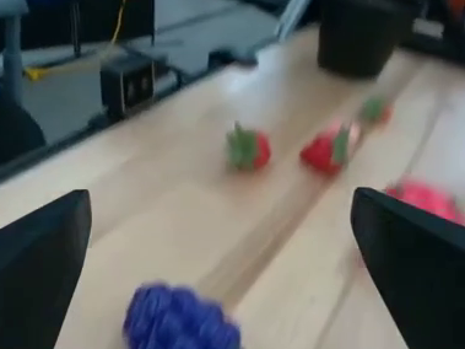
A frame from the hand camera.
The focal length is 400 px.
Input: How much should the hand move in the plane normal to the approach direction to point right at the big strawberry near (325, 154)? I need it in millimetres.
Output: right 105, then down 69
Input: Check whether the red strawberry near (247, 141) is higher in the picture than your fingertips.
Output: yes
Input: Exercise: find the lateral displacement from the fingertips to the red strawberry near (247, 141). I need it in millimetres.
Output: right 41
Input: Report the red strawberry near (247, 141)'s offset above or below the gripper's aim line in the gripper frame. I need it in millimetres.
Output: down 58
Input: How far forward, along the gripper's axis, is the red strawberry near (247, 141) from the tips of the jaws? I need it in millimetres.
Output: 196
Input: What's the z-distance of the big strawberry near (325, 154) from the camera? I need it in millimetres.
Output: 319
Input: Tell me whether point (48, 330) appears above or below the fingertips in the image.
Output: below
